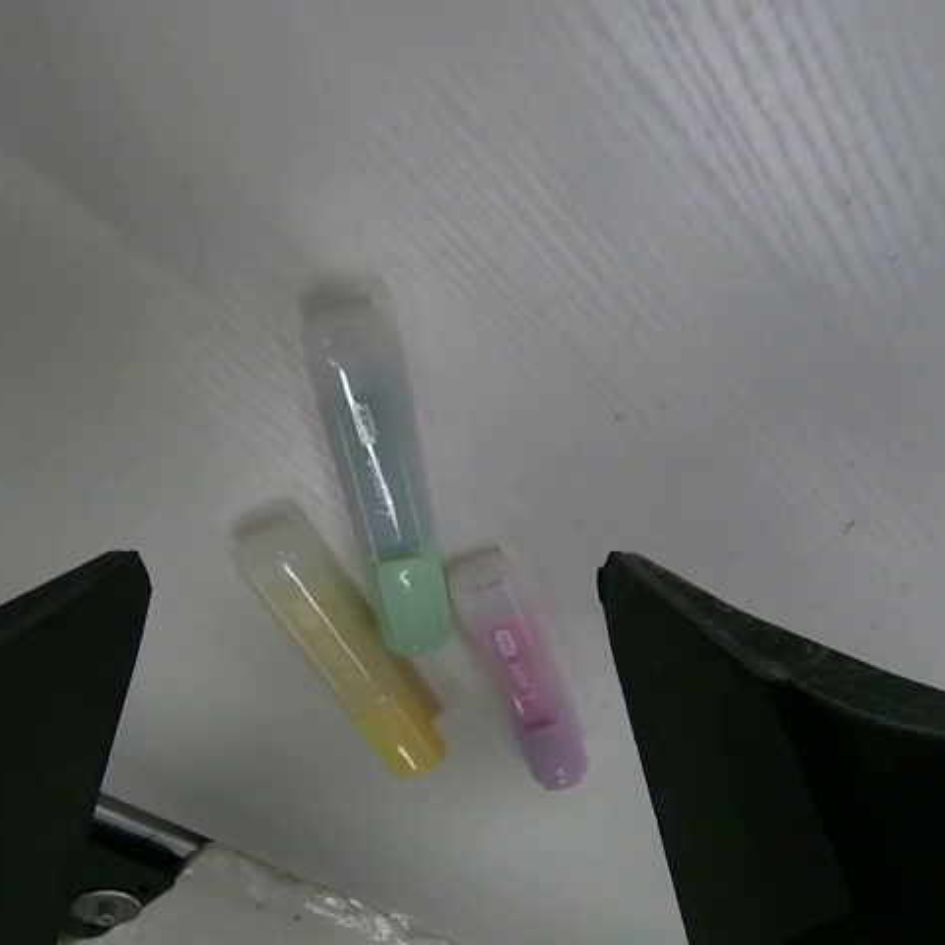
Give your best guess for how wide the pink marker at (501, 629) is.

Around 2.2 centimeters.

Guess how far the pink marker at (501, 629) is from the lens.

Around 24.8 centimeters.

